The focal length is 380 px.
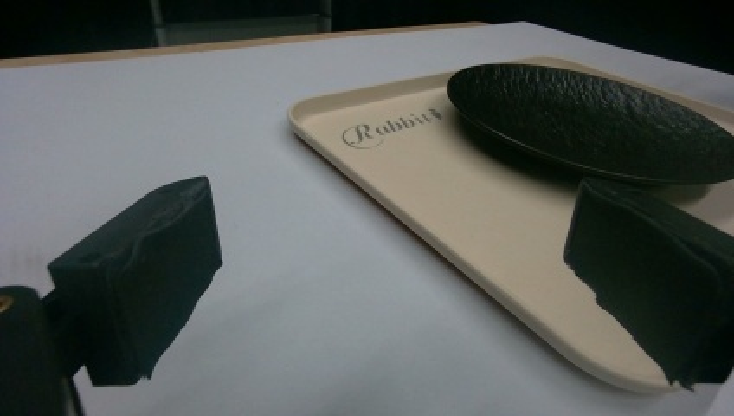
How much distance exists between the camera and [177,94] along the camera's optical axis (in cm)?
30.7

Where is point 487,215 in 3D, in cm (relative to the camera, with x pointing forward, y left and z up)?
(21.1, -6.7, -0.4)

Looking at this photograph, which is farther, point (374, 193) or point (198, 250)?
point (374, 193)

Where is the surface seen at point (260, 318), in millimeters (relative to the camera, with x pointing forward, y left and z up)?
(147, 42, -43)

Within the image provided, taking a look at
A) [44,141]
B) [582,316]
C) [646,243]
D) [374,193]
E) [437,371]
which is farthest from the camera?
[44,141]

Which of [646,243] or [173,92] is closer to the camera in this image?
[646,243]

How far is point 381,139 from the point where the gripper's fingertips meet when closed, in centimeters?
17.1

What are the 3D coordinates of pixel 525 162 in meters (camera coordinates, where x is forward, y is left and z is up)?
(0.266, -0.112, 0.033)

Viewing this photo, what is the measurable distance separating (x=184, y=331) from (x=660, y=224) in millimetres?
147

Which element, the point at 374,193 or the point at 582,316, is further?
the point at 374,193

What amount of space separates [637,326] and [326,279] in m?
0.12

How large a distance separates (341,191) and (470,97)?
0.514 feet

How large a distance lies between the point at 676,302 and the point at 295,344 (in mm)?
115

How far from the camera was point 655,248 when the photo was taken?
0.221ft

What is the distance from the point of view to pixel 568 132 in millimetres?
306

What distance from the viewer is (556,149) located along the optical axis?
0.28 meters

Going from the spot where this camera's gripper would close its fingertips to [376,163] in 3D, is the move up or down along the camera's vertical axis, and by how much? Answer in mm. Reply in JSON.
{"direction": "up", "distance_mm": 24}

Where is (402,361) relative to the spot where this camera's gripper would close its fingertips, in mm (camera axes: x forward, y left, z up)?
(30, -8, -61)

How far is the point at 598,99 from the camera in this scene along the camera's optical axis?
0.34m

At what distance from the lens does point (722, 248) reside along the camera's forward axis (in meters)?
0.06

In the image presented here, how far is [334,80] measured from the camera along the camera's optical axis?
36.9 centimetres

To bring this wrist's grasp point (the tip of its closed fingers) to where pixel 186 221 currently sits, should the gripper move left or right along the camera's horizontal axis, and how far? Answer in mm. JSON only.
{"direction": "left", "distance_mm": 40}

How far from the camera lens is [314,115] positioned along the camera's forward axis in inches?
11.41

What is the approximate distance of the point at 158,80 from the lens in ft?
1.07

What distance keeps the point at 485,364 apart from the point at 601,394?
4.1 centimetres

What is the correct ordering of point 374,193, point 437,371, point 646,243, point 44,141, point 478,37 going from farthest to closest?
point 478,37 > point 44,141 > point 374,193 > point 437,371 > point 646,243

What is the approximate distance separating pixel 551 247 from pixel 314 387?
0.451 ft
